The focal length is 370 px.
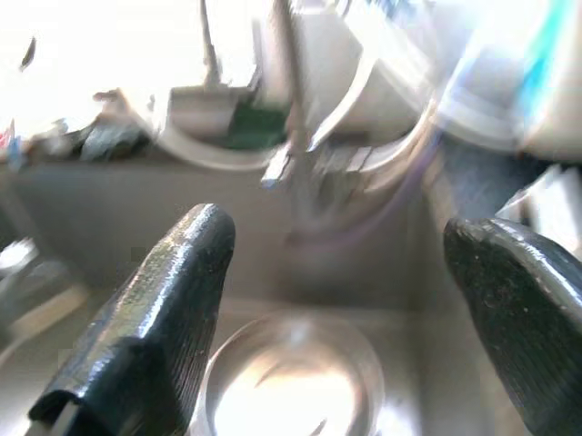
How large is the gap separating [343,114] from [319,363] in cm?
27.4

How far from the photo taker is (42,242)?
0.507 m

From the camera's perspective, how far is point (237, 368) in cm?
41.8

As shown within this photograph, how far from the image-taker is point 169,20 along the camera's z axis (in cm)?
36.1

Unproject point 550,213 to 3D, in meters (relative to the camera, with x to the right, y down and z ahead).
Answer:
(0.131, -0.001, 0.183)

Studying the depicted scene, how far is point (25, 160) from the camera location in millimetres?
439

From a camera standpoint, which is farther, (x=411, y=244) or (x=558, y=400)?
(x=411, y=244)

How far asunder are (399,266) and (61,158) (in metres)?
0.423

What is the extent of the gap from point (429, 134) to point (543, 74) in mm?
87

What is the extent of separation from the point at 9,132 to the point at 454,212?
49.4 cm

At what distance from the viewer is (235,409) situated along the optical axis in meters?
0.387

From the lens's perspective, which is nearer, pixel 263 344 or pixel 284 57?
pixel 284 57

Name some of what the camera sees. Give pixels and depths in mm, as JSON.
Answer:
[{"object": "steel bowl", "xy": [291, 376], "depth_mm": 410}]

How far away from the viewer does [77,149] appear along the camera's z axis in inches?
17.04

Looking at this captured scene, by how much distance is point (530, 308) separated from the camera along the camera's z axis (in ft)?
0.220

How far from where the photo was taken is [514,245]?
72 mm

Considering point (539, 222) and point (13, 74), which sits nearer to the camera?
point (539, 222)

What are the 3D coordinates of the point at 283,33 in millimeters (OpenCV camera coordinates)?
(-6, -104, 205)
